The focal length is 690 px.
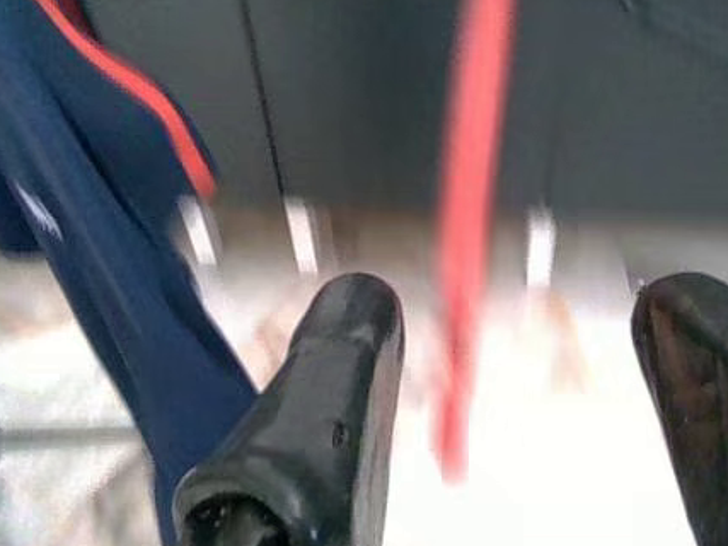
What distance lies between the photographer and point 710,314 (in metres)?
0.080

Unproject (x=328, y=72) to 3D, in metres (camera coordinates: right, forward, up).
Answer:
(-0.045, 0.872, 0.256)

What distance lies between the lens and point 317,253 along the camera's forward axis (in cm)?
128.4

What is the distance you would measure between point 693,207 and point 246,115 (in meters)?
0.618

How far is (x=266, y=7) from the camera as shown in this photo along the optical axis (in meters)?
0.836

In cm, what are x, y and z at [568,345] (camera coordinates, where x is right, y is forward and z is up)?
(33.8, 111.3, -12.0)

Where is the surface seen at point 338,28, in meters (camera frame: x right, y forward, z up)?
(-0.031, 0.833, 0.300)

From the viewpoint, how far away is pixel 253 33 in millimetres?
862

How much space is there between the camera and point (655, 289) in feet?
0.310

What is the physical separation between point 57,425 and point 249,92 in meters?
0.572

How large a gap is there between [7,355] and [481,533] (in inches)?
32.30

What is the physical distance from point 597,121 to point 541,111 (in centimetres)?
7.2

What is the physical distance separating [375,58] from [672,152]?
0.396 m

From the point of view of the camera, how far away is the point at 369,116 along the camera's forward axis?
90.0 cm

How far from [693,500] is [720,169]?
2.911 ft

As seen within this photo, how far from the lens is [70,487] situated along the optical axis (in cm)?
97.9

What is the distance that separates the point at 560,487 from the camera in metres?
0.920

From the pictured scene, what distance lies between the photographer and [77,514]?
0.948 m
